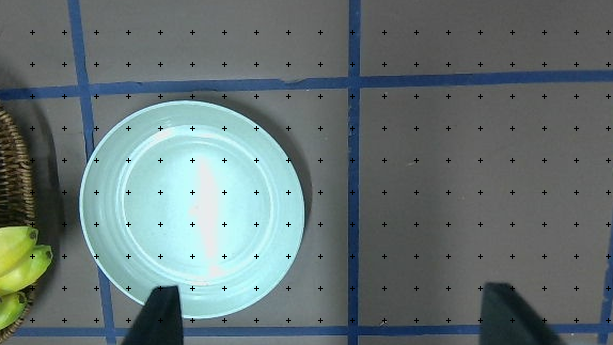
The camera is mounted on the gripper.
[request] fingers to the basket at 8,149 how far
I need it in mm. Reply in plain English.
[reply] Right now, the basket at 8,149 is 396mm from the gripper tips.
